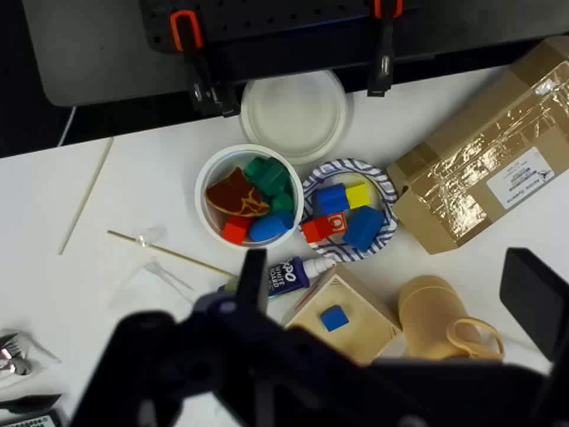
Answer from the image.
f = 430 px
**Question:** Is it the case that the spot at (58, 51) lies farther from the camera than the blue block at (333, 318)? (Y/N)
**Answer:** N

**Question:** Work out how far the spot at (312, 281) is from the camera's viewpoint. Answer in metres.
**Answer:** about 0.672 metres

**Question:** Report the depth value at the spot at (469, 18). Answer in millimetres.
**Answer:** about 485 millimetres

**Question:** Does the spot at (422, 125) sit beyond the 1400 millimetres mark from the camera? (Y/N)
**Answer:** N

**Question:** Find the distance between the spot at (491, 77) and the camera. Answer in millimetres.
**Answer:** about 587 millimetres

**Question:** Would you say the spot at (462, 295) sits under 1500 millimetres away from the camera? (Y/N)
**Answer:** Y

